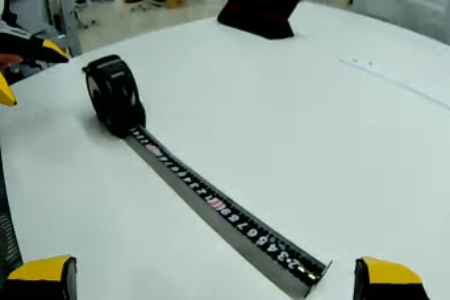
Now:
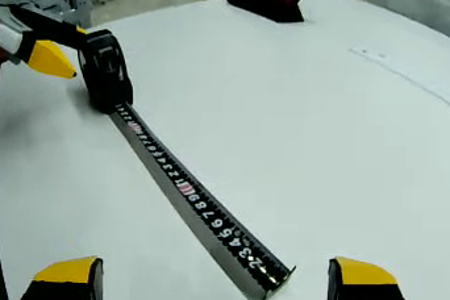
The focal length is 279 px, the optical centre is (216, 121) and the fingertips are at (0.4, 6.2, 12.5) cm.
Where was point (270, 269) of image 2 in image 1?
[308, 267]
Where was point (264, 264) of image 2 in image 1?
[301, 264]
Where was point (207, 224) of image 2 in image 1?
[243, 234]
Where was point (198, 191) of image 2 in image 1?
[228, 205]
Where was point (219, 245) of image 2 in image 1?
[257, 251]
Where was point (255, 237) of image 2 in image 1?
[290, 241]
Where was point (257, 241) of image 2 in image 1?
[292, 244]
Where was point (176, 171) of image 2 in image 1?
[204, 189]
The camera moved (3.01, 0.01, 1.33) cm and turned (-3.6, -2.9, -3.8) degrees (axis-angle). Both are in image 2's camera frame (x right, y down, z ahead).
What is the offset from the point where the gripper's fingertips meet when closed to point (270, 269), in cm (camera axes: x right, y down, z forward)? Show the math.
Match in image 1: (308, 267)
Lens distortion: too large to triangulate
Depth by eye ≈ 15.7 cm
Right of the camera ≈ 3.4 cm
Down from the camera ≈ 9.4 cm
From the fingertips = (right, down, depth) − fingertips = (3.4, 9.4, 15.7) − (0.4, 6.2, 12.5) = (3.0, 3.2, 3.2) cm
Between the fingers? no
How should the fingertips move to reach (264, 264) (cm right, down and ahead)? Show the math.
Match in image 1: (301, 264)
Lens distortion: too large to triangulate
Depth by eye ≈ 16.0 cm
Right of the camera ≈ 3.1 cm
Down from the camera ≈ 9.2 cm
From the fingertips = (right, down, depth) − fingertips = (3.1, 9.2, 16.0) − (0.4, 6.2, 12.5) = (2.7, 3.0, 3.5) cm
Between the fingers? no
